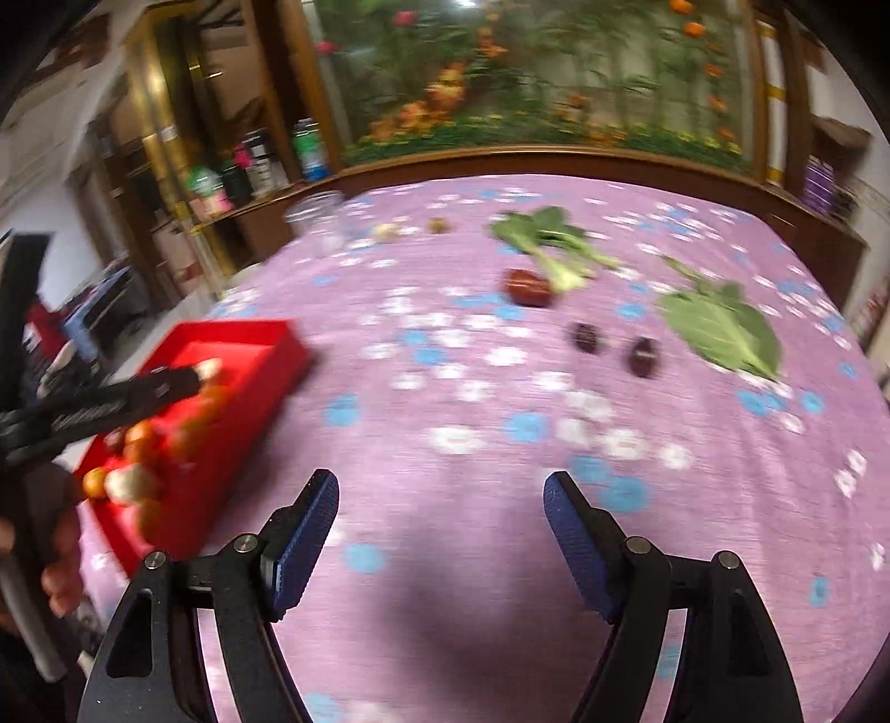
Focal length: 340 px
Which would be the incorrect pick if the instruction was 'take the one on the right in this view', the small olive-brown nut near [438, 224] or the broad flat green leaf?
=> the small olive-brown nut
A bar sliding in from the left side of the image would reach which one last, the broad flat green leaf or the glossy red jujube-like fruit near [528, 286]?
=> the broad flat green leaf
